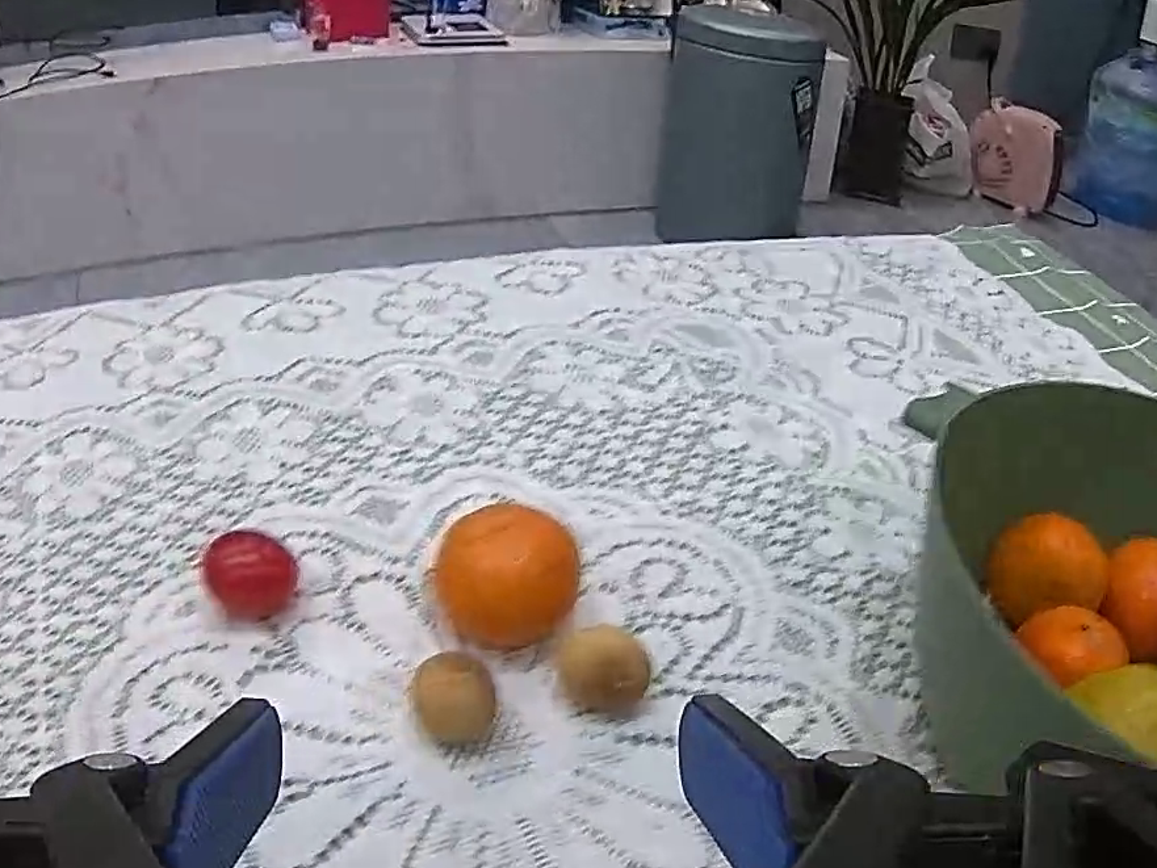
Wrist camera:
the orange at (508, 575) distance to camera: 29.6 centimeters.
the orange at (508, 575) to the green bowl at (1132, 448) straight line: 24.0 centimeters.
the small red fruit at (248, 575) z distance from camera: 31.0 centimeters.
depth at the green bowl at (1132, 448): 30.8 centimeters.
